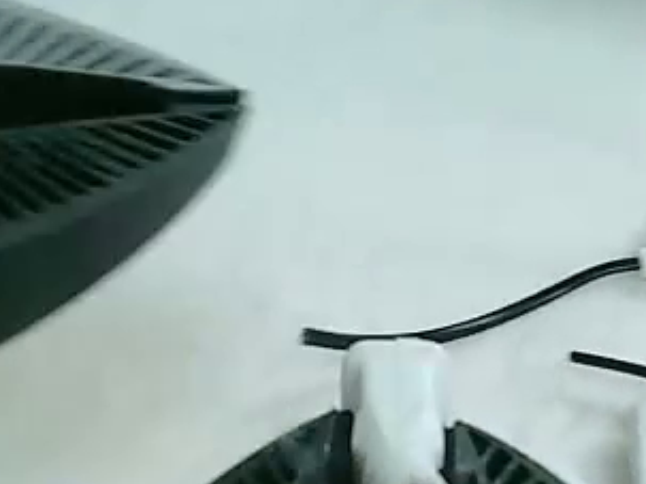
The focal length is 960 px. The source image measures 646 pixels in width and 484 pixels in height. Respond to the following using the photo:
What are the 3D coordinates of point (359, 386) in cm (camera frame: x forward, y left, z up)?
(13.8, -0.5, -2.1)

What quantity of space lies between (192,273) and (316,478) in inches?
10.05

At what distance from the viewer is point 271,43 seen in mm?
496

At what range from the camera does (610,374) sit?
0.299m

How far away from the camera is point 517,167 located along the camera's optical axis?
0.388m

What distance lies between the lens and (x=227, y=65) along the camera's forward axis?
48.4cm

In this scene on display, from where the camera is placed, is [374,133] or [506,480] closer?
[506,480]

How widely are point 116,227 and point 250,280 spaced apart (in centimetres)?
23.1

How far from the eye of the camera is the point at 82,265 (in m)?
0.127

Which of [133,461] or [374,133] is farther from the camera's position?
[374,133]

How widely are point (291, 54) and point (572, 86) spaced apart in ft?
0.464

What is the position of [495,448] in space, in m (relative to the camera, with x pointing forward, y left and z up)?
(0.123, -0.022, -0.027)

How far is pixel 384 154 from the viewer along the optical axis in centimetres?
40.9

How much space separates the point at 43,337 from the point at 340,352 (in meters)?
0.108

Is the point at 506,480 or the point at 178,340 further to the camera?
the point at 178,340

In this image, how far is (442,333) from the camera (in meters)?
0.319

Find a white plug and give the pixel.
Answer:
(393, 410)

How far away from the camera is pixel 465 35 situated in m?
0.475
